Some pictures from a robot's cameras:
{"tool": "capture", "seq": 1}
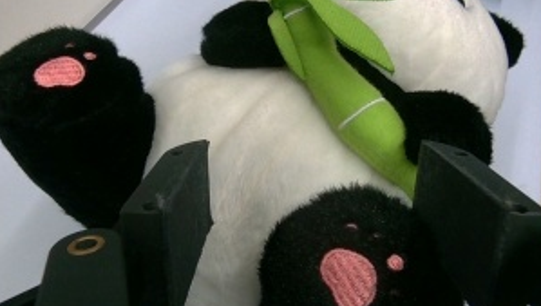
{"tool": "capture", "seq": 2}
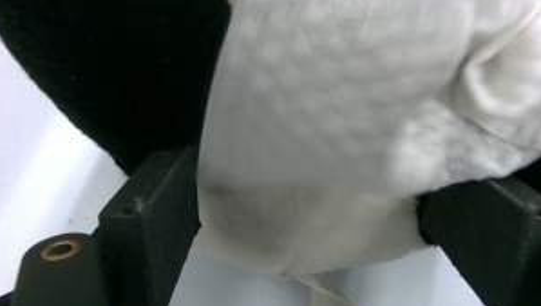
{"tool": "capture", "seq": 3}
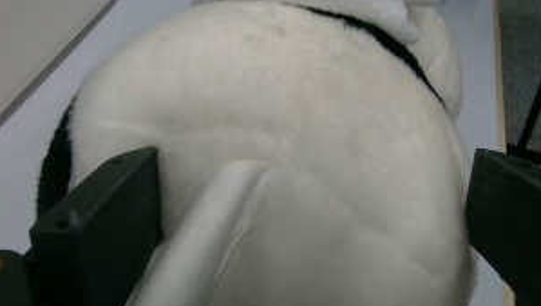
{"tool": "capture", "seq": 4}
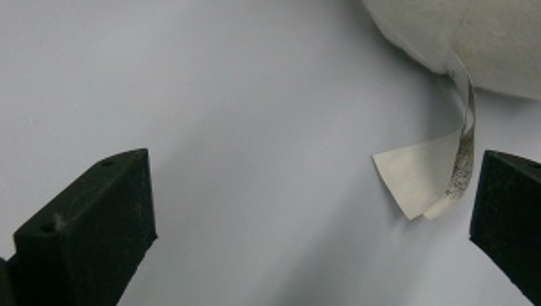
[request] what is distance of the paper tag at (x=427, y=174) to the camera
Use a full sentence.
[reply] As far as I can tell, the paper tag at (x=427, y=174) is 17.9 cm from the camera.
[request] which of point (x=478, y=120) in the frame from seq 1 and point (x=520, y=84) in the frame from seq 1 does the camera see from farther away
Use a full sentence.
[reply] Of point (x=478, y=120) in the frame from seq 1 and point (x=520, y=84) in the frame from seq 1, the one sitting further away is point (x=520, y=84) in the frame from seq 1.
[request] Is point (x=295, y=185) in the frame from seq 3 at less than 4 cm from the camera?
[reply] No
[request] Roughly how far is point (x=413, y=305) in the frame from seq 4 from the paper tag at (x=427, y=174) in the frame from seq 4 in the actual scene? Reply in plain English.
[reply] Straight-line distance, point (x=413, y=305) in the frame from seq 4 to the paper tag at (x=427, y=174) in the frame from seq 4: 5.8 cm.
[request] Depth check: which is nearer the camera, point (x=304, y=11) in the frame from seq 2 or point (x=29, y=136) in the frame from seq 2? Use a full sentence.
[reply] Between point (x=304, y=11) in the frame from seq 2 and point (x=29, y=136) in the frame from seq 2, the one that comes first in depth is point (x=304, y=11) in the frame from seq 2.
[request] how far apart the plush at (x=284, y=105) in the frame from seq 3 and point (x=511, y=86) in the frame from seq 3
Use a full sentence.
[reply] Going straight from the plush at (x=284, y=105) in the frame from seq 3 to point (x=511, y=86) in the frame from seq 3 covers 118.4 cm.
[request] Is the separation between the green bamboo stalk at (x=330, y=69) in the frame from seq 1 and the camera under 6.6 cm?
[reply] No
